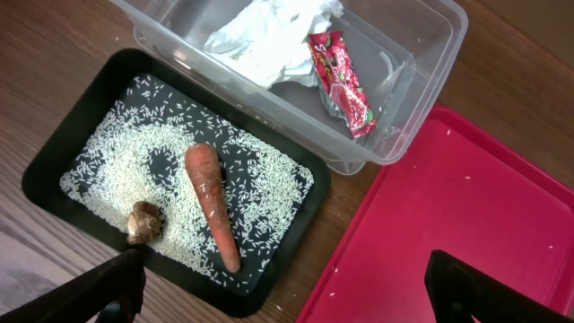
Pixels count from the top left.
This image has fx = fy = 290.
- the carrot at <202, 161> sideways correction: 8.9 centimeters left.
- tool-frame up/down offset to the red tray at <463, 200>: 13.7 centimeters down.
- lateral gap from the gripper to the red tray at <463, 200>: 22.8 centimeters right.
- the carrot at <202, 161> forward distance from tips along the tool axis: 20.3 centimeters.
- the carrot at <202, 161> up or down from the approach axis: Down.
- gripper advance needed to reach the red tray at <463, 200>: 24.4 centimeters.
